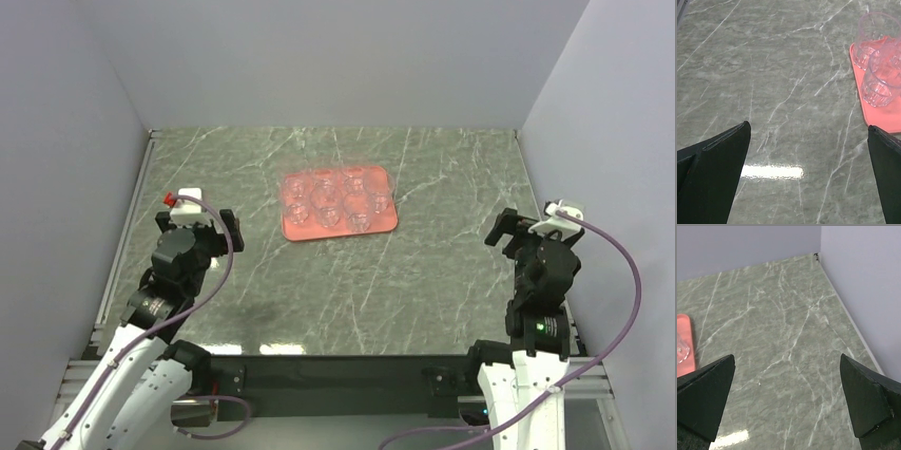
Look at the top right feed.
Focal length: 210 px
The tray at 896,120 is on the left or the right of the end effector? right
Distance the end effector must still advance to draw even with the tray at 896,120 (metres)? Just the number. 0.15
